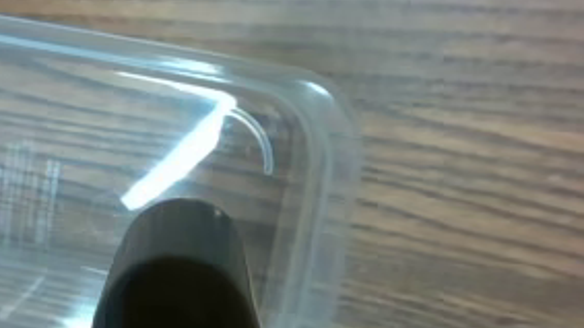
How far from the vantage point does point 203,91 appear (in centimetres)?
25.7

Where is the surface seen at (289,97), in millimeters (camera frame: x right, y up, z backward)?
(-2, 24, -259)

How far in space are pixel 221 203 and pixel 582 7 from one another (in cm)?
14.3

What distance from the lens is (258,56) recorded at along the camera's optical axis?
0.257 m

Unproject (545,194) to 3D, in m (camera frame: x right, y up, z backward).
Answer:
(0.091, -0.012, -0.265)

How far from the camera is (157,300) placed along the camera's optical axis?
0.386 ft

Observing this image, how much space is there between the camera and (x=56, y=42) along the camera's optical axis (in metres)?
0.254

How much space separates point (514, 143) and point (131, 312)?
18.5 centimetres

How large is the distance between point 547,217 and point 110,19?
0.179 metres

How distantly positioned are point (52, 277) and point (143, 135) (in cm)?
7.1

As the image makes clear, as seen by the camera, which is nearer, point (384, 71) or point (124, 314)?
point (124, 314)

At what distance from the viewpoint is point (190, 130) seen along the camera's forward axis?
25.9 cm

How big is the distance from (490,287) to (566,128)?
0.064 meters

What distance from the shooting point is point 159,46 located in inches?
10.05

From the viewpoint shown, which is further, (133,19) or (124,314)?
(133,19)

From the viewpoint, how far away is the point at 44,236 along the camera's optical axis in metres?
0.262

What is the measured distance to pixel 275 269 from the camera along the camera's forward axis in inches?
10.46

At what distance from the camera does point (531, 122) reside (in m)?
0.262

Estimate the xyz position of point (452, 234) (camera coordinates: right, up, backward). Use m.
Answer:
(0.059, -0.027, -0.266)

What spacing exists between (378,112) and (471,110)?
33 millimetres
